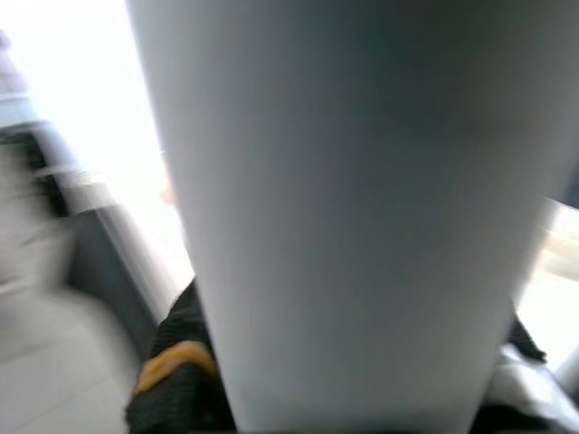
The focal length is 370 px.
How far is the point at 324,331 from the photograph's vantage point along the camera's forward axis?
58 millimetres

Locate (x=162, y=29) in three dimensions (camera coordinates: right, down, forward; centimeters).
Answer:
(-1.5, -2.2, 4.4)

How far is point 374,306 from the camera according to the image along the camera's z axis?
5.4 cm

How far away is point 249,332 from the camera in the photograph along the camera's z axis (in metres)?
0.062

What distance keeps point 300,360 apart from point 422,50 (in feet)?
0.161

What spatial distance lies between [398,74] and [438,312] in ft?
0.115

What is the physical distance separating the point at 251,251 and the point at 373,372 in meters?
0.030

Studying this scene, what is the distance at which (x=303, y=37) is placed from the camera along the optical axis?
0.131 ft

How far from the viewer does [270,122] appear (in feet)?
0.145

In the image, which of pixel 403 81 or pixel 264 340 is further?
pixel 264 340

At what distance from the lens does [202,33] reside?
0.042m

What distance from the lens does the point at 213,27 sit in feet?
0.136

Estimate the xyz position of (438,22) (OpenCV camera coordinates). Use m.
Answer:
(0.016, -0.020, 0.038)

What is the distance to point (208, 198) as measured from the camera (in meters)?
0.054

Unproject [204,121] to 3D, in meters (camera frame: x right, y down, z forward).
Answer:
(-0.011, -0.012, 0.048)

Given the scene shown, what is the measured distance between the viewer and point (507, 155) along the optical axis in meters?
0.045

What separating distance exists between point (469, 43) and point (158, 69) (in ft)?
0.125
